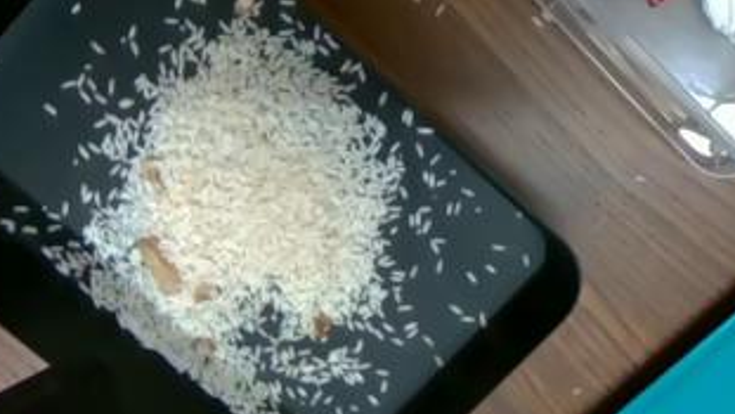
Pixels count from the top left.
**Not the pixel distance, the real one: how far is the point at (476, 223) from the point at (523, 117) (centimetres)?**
About 5.4 centimetres.

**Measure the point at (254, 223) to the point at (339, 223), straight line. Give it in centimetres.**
About 3.9 centimetres.

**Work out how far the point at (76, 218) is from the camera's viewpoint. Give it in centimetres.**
About 37.9 centimetres.

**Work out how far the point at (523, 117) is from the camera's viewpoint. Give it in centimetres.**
About 34.8 centimetres.

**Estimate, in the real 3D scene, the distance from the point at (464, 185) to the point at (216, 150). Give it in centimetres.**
About 11.3 centimetres.

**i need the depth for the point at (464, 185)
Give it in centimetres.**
About 35.5 centimetres.

